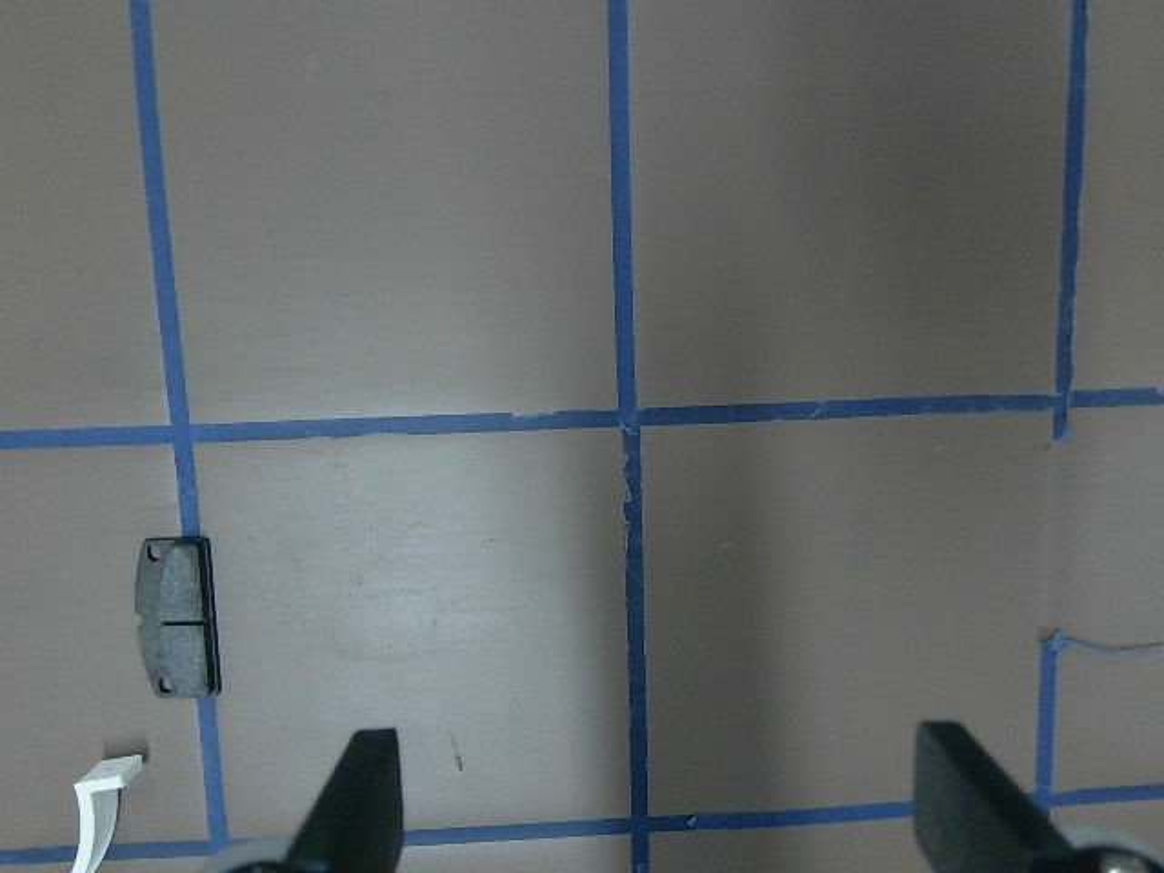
wondering how long the black block is
=> approximately 89 mm
I'm curious how wide the black block is.
=> approximately 42 mm
From this vantage point, how far off is the black block?
=> approximately 456 mm
